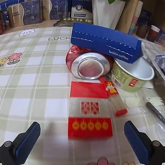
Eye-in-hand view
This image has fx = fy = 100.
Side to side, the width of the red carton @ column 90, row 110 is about 2.2 inches.
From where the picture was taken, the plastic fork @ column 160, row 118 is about 5.9 inches away.
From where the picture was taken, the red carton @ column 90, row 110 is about 5.4 inches away.
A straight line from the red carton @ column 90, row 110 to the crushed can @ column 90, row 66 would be 2.9 inches long.
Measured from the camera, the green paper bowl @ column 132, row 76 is 5.9 inches away.
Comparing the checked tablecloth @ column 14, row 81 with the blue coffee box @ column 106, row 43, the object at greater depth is the checked tablecloth.
